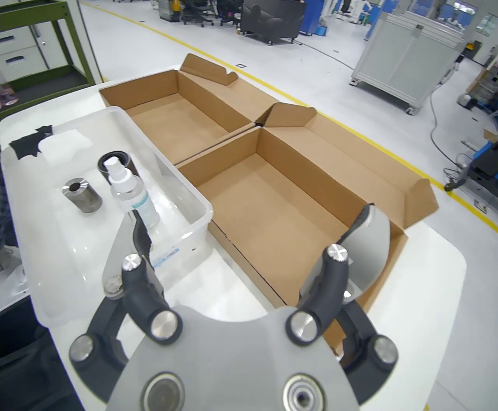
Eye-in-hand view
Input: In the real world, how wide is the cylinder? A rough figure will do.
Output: 37 millimeters.
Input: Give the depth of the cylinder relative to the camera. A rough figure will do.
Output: 289 millimeters.
